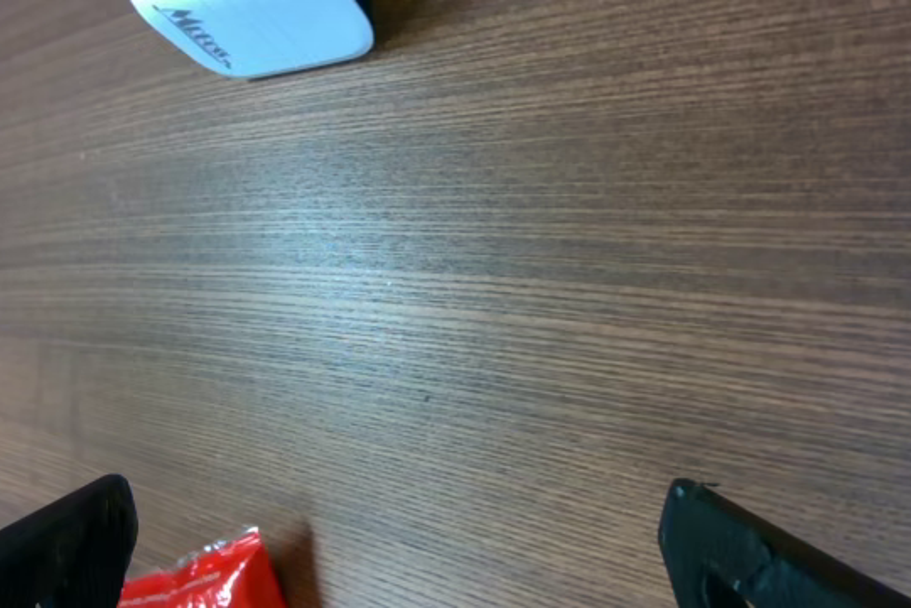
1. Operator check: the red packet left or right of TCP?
left
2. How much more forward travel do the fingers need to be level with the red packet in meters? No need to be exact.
0.08 metres
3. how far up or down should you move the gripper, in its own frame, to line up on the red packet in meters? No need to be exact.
0.12 metres down
